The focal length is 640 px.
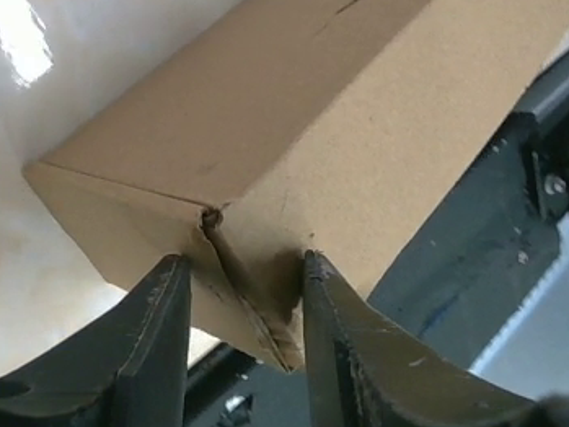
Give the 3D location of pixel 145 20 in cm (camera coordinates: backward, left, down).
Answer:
(-21.2, 4.7, -6.6)

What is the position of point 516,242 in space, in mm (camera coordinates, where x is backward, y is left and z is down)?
(-414, -146, 18)

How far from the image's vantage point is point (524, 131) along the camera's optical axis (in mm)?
406

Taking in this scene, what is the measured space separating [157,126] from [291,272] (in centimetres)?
6.1

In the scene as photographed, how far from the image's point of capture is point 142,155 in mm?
165

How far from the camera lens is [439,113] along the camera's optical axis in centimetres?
17.9

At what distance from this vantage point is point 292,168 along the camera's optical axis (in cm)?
14.3

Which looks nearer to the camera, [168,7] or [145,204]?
[145,204]

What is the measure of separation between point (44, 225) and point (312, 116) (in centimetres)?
10.1

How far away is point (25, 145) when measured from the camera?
19.0 centimetres

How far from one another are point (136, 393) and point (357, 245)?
9.8cm

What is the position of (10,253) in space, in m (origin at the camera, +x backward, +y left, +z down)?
(-0.194, 0.085, 0.012)

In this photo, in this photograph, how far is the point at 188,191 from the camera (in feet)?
0.47

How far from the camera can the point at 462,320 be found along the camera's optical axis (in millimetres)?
382

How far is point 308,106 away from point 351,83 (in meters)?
0.01

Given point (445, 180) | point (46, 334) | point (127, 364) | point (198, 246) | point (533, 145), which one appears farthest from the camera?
point (533, 145)

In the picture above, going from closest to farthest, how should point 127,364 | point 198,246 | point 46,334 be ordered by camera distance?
1. point 127,364
2. point 198,246
3. point 46,334

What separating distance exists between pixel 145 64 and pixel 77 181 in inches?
2.50

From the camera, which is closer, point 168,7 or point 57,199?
point 57,199

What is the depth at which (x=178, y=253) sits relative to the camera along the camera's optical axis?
0.15m

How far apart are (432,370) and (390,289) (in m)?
0.25

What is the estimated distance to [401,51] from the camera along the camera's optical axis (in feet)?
0.54

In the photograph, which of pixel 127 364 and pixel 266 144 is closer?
pixel 127 364
